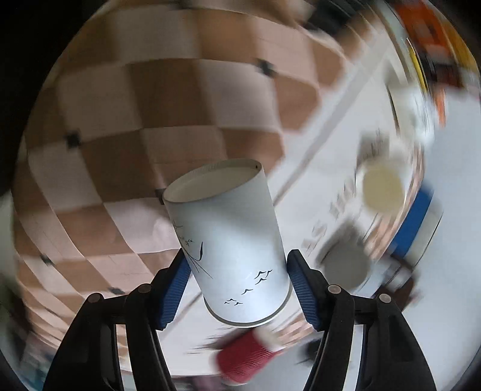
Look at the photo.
How wide do my fingers need to spread to hold the white paper cup near column 219, row 207? Use cm.
The white paper cup near column 219, row 207: about 5.3 centimetres.
Estimate depth: the white paper cup near column 219, row 207. Use cm.
Estimated at 7.9 centimetres.
